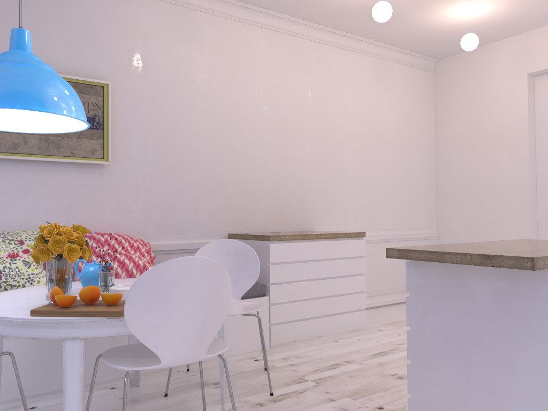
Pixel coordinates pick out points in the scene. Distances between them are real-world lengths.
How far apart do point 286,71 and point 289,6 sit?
59cm

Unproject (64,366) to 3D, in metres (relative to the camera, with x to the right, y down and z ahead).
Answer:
(-0.76, 0.58, 1.72)

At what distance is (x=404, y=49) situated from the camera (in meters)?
5.55

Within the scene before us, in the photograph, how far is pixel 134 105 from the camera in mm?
3781

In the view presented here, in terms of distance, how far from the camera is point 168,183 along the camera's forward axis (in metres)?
3.93

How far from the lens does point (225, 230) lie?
4.22m

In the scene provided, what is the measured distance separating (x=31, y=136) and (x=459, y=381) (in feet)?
9.97

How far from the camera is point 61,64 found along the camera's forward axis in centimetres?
348

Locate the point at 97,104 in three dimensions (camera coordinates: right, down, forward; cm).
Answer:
(-132, -76, 355)

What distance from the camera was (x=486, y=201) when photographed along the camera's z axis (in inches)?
212

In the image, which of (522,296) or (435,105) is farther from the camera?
(435,105)

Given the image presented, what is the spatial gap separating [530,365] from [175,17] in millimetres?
3600

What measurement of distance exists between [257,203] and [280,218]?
0.95ft

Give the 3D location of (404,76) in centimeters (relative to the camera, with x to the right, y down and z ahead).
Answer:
(155, -154, 565)

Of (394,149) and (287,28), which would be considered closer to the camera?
(287,28)

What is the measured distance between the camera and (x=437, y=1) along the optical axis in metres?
4.33

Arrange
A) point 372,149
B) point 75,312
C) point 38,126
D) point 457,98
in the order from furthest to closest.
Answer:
1. point 457,98
2. point 372,149
3. point 38,126
4. point 75,312

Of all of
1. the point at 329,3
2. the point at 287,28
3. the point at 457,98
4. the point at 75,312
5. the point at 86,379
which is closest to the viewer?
the point at 75,312

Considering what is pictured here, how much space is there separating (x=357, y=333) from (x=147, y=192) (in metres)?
2.09

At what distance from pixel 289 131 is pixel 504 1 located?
228cm

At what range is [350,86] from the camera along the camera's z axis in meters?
5.14

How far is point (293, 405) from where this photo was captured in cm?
247
